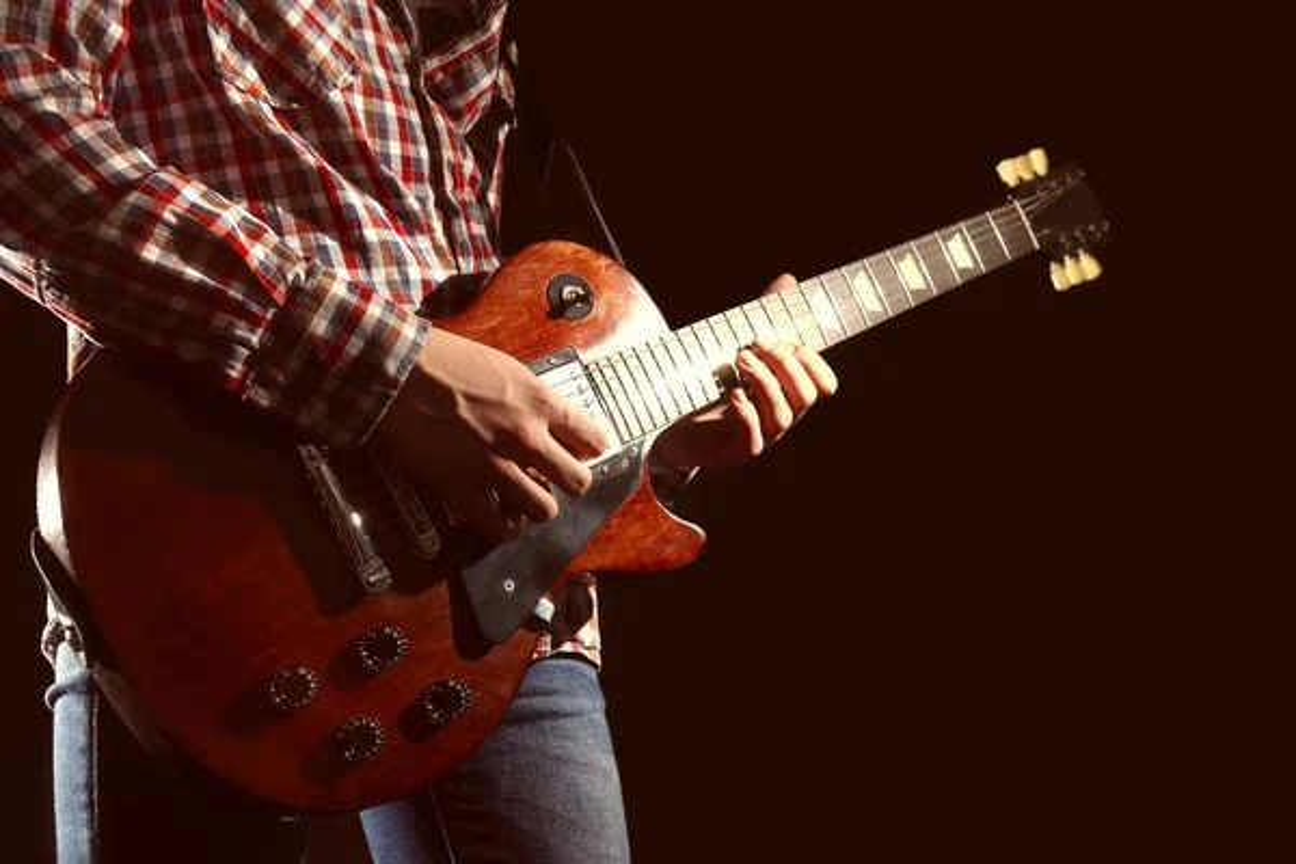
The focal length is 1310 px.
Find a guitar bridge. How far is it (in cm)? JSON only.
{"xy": [346, 523], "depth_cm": 77.7}
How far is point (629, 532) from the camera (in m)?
0.930
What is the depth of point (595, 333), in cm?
93.5
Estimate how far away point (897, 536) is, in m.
1.443
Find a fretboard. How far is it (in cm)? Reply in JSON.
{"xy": [802, 320], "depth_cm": 107.5}
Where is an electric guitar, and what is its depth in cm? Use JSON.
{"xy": [379, 573], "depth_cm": 78.5}
